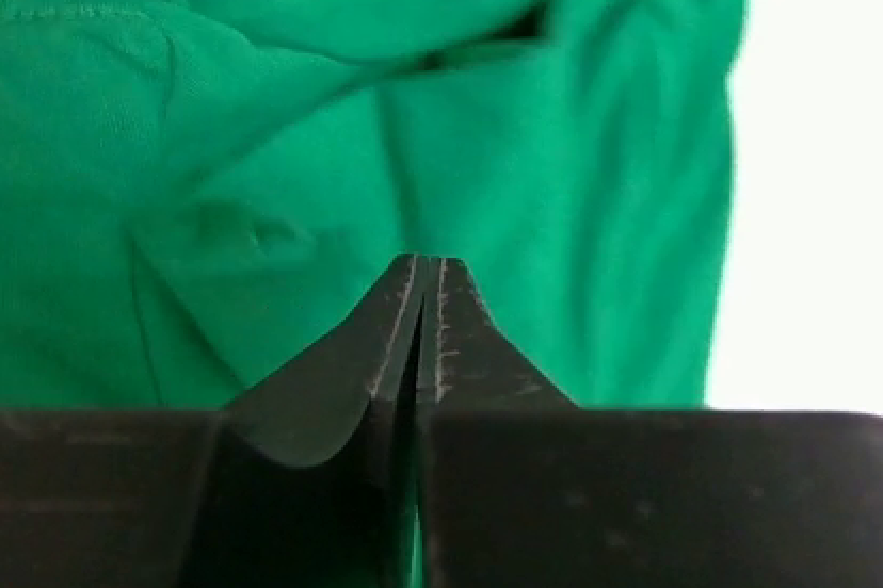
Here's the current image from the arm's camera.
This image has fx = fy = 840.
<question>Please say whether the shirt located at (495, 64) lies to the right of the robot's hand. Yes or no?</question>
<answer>yes</answer>
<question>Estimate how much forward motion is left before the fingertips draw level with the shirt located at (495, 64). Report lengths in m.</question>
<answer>around 0.080 m</answer>
